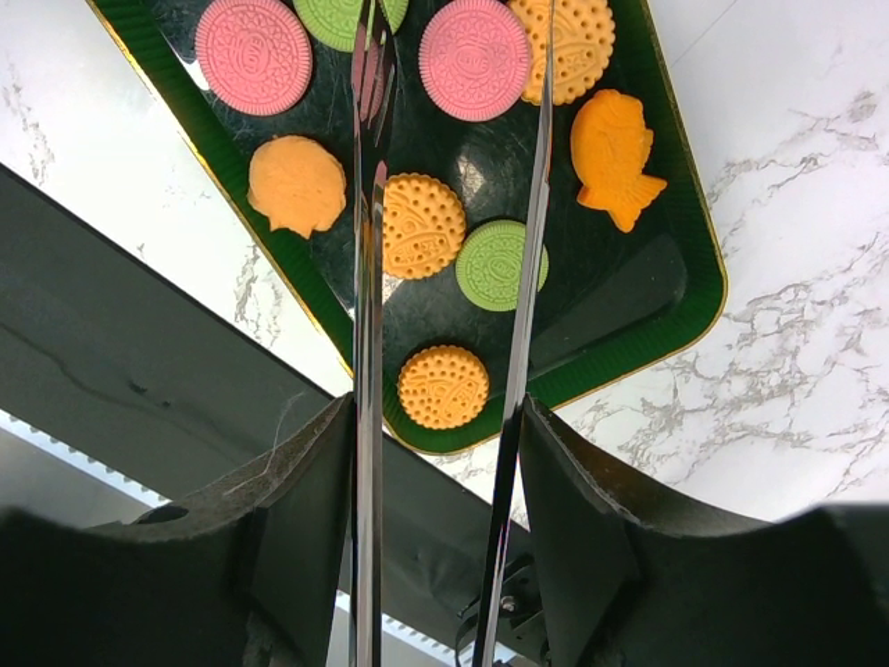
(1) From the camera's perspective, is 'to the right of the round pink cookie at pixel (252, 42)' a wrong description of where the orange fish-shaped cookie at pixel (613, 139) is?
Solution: no
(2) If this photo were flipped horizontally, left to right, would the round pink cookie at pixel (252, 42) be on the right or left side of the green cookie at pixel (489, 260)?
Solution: right
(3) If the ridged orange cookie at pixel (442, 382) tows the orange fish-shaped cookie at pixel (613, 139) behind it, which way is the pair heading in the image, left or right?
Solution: left
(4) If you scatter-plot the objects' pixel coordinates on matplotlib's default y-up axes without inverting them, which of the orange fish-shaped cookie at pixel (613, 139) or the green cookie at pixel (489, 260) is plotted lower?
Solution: the orange fish-shaped cookie
